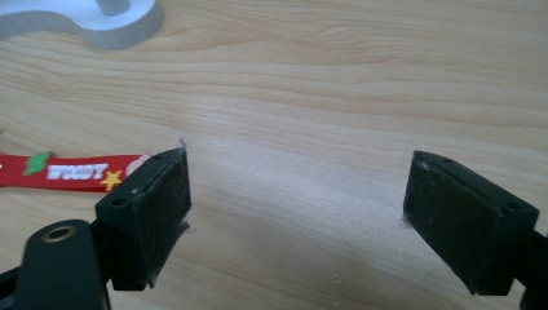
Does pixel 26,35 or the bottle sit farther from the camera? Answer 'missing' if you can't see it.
missing
